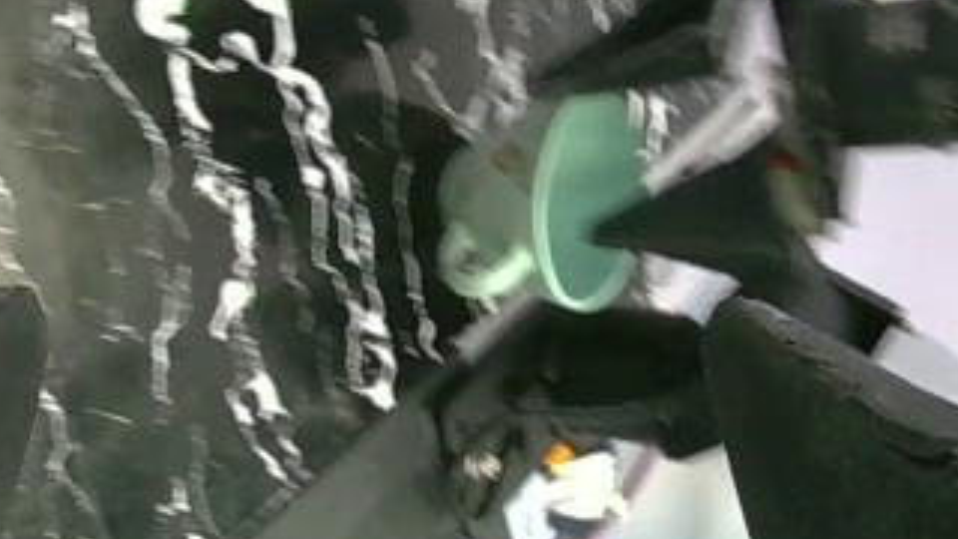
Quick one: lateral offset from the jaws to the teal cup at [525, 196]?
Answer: Close to 5.3 centimetres right.
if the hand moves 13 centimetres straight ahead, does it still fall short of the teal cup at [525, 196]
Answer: Yes
